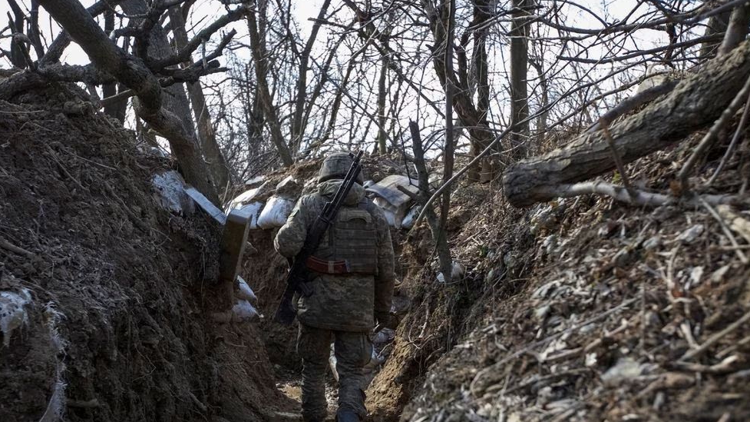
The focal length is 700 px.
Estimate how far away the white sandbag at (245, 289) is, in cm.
638.3
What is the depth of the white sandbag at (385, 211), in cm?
766.0
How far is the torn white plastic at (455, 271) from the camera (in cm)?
575.0
